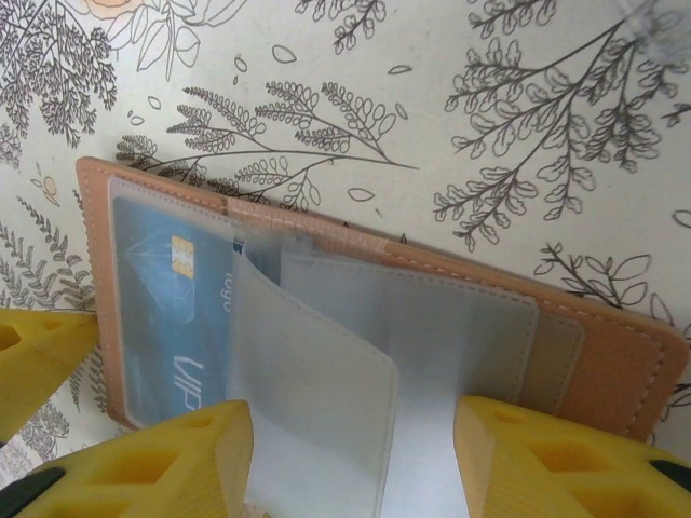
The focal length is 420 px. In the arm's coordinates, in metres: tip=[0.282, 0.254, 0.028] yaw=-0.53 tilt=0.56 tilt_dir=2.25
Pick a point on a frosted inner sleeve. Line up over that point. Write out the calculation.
Frosted inner sleeve: at (313, 378)
Going straight down, the gripper lands at: (366, 405)
Gap right in the picture ≈ -0.012 m
Gap up in the picture ≈ 0.005 m
Picture right, in the arm's axes = (cos(yaw), sin(yaw)) = (cos(-0.53), sin(-0.53)) = (0.863, -0.506)
Picture up, in the arm's axes = (-sin(yaw), cos(yaw)) = (0.506, 0.863)
Move = gap right × picture right + gap up × picture up = -0.012 × (0.863, -0.506) + 0.005 × (0.506, 0.863) = (-0.008, 0.010) m
New position = tip + move = (0.282, 0.254) + (-0.008, 0.010) = (0.274, 0.264) m
Length of the move = √((-0.008)² + 0.010²) = 0.013 m
Lined up before the move (within 0.02 m)? 0.013 < 0.02, so yes
